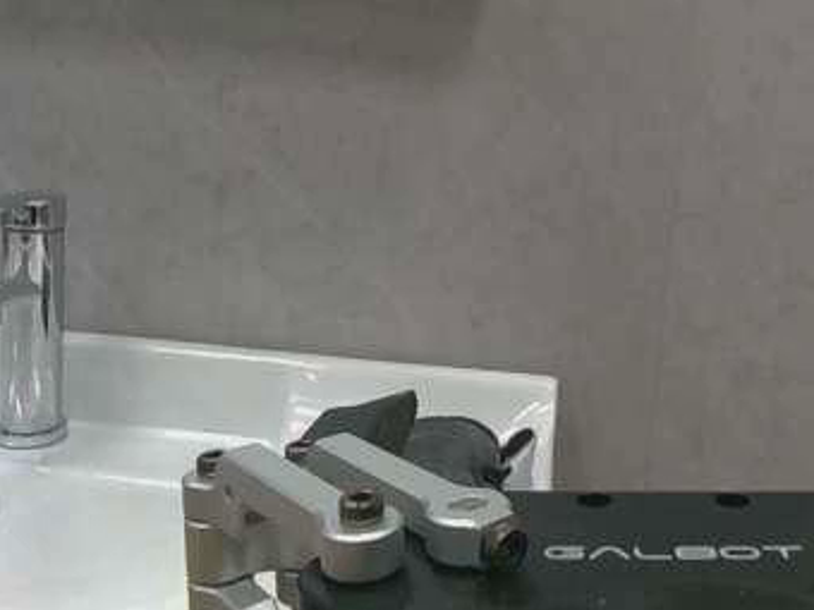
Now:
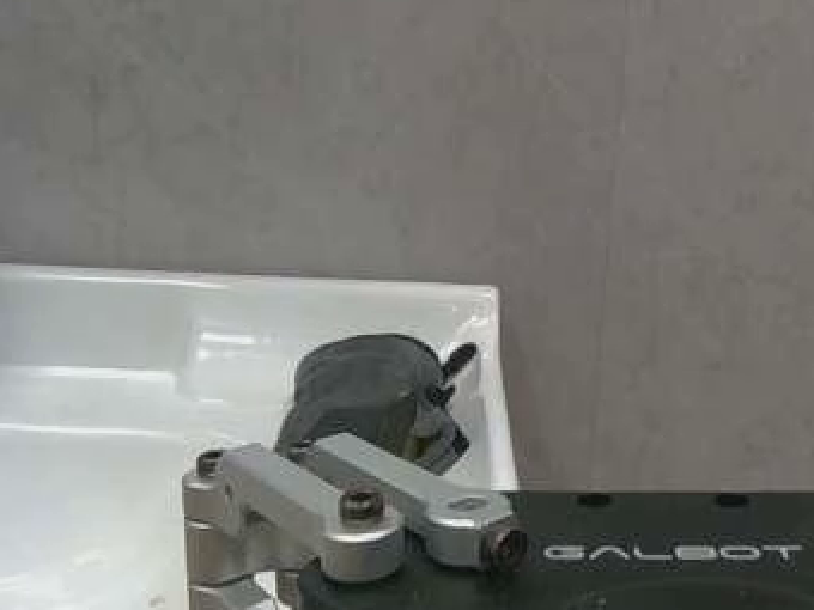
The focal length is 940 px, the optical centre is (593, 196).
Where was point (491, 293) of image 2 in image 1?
[551, 383]
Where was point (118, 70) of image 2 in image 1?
[240, 175]
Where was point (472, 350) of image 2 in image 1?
[530, 435]
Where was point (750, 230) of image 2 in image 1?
[793, 335]
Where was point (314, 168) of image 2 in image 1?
[400, 264]
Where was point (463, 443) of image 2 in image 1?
hidden
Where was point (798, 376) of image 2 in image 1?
out of view
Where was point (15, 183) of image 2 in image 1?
[150, 268]
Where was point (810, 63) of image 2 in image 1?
out of view
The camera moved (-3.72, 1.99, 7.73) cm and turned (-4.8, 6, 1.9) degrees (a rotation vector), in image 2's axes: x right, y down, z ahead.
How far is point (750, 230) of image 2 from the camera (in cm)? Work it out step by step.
Same point in image 1: (793, 335)
Lens distortion: small
With the camera's turn undone = (793, 335) rotated by (4.8, -6, -1.9) degrees = (694, 249)
Disparity in x = 694 - 750 = -56 px
Pixels from centre = 694 - 593 = 101 px
Depth = (focal length × move right - pixels from centre × move ahead) / disparity = (940 × (-3.72) - 101 × 7.73) / (-56) = (-3496.8 - 780.73) / (-56) = -4277.53 / (-56) = 76.4 cm
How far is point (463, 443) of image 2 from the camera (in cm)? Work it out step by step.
Same point in image 1: hidden, so can't triangulate
Depth by eye ≈ 52.5 cm
